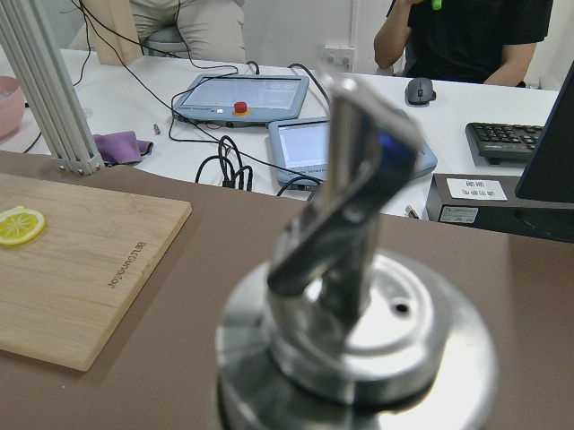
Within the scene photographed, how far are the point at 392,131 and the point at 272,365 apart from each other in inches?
3.92

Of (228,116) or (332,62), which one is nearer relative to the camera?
(228,116)

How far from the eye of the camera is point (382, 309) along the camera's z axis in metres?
0.167

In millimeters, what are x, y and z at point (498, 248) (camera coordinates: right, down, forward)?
(248, 41, 489)

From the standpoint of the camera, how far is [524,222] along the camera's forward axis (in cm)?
59.9

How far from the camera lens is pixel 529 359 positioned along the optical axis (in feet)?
1.258

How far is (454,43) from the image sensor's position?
1.292 metres

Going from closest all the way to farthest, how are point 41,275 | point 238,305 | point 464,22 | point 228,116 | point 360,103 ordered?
point 360,103 → point 238,305 → point 41,275 → point 228,116 → point 464,22

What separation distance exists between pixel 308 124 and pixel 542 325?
586 mm

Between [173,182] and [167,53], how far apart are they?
42.83 inches

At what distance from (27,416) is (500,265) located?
49.3 centimetres

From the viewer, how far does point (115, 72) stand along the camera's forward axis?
1205 millimetres

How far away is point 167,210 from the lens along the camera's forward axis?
1.758 ft

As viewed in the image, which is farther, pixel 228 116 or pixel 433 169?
pixel 228 116

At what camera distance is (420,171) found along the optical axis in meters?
0.743

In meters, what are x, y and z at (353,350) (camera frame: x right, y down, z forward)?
(0.024, 0.050, 0.150)

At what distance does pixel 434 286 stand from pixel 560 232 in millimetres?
540

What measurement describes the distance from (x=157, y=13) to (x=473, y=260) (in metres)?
1.443

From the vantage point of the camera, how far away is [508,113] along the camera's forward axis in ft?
3.081

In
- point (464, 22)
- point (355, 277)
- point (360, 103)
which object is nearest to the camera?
point (360, 103)

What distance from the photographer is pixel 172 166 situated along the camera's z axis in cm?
83.0

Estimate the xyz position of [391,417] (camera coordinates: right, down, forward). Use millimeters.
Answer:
(36, 71, 144)

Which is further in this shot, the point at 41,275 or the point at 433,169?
the point at 433,169
